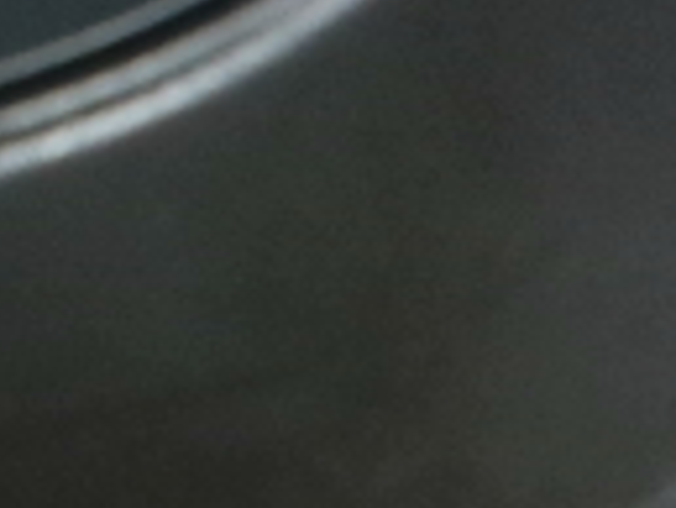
distance from camera to the point at (626, 28): 2.0 inches.
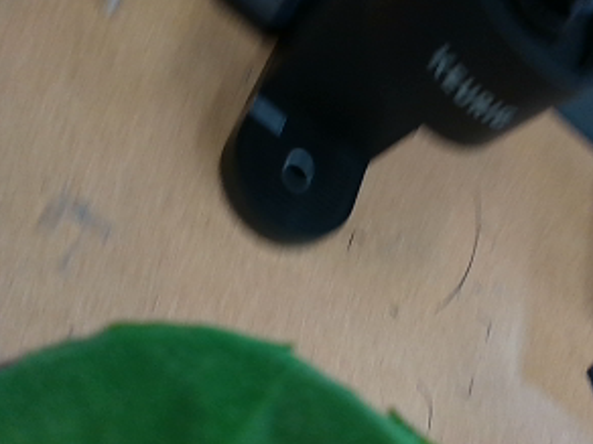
distance from camera to the point at (541, 313): 26.6 inches.
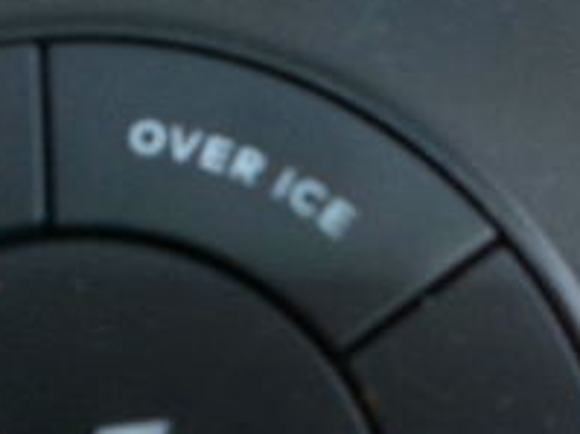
distance from camera to the point at (80, 135): 2.3 inches.
